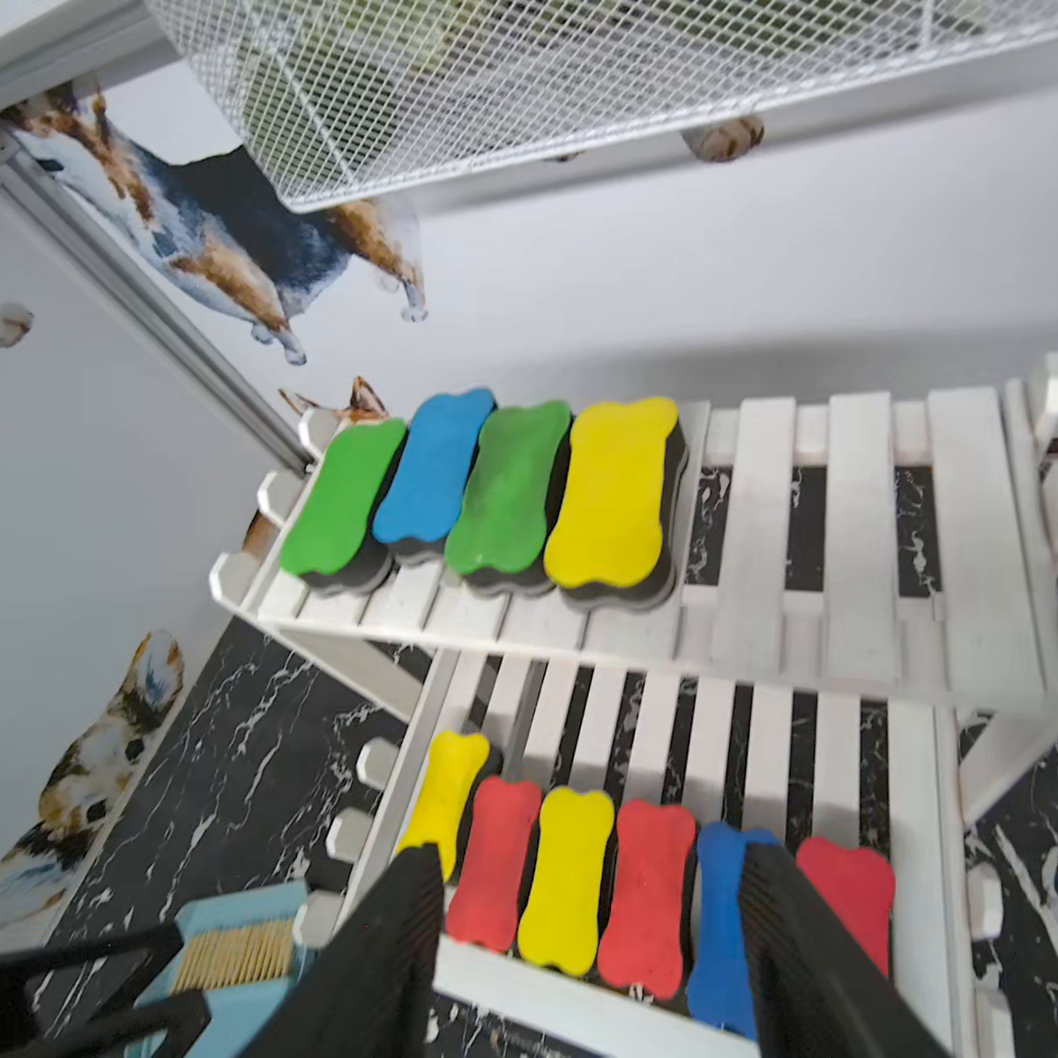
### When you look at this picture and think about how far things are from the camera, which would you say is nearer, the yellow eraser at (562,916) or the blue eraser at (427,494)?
The blue eraser

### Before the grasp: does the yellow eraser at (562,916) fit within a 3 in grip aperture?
Yes

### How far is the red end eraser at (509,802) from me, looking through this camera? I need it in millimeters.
About 303 mm

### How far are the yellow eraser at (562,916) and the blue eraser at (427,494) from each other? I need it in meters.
About 0.187 m

